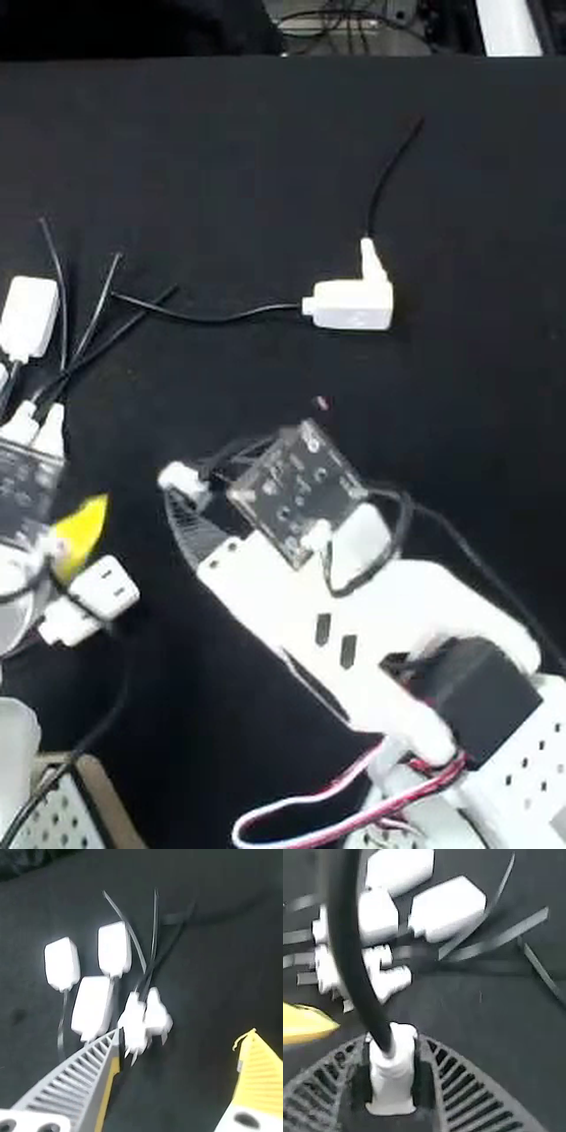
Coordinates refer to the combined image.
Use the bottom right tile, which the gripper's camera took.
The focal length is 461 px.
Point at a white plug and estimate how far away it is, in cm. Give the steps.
Position in the image: (390, 1081)
Edge pixels: (369, 1069), (414, 1070)
Span in the image = sqrt((414 - 369)^2 + (1070 - 1069)^2) = 45 px
True span ≈ 1.2 cm
Depth = focal length * true span / span in the image = 461 * 1.2 / 45 = 12.3 cm
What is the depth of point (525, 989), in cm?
29.3
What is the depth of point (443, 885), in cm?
32.8
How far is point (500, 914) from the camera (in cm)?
33.0
